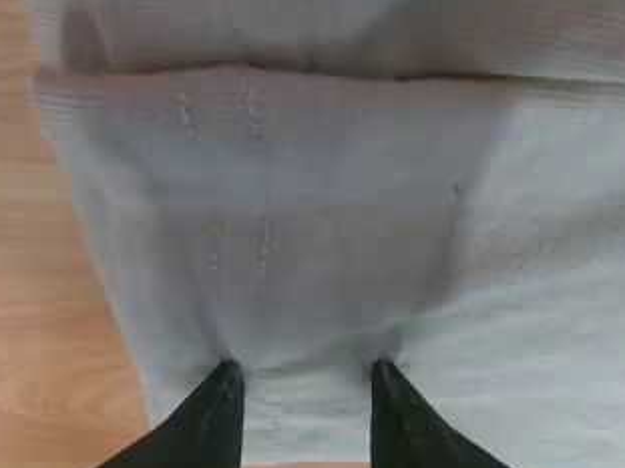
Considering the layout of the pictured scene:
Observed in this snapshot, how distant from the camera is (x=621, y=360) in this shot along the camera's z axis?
5.40 inches

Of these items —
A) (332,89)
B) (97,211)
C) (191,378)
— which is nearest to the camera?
(332,89)

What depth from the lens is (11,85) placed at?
101 mm

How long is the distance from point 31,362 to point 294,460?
0.204 ft

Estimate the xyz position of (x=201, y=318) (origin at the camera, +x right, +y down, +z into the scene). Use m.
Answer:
(-0.019, 0.014, 0.133)

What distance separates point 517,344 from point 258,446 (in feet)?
0.216

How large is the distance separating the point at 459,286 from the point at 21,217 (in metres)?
0.069

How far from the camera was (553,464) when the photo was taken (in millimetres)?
171

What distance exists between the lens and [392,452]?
106 millimetres

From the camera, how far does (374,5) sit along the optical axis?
0.291 ft

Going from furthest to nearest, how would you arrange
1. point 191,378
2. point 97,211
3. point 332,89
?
point 191,378 > point 97,211 > point 332,89

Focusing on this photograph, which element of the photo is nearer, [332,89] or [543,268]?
[332,89]

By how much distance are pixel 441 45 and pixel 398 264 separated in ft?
0.129

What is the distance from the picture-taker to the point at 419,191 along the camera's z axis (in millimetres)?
110

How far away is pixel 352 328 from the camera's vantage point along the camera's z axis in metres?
0.134

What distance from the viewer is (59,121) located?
0.335 ft

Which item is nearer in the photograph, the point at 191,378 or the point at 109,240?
the point at 109,240

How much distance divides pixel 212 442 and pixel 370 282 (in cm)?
3.7

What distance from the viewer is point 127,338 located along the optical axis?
0.143 metres

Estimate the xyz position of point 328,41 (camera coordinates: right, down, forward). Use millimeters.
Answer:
(2, -22, 93)

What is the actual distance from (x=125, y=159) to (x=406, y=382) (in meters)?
0.061

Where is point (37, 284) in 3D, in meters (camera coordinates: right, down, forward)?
(-0.048, 0.009, 0.135)

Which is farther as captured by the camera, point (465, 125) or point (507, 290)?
point (507, 290)
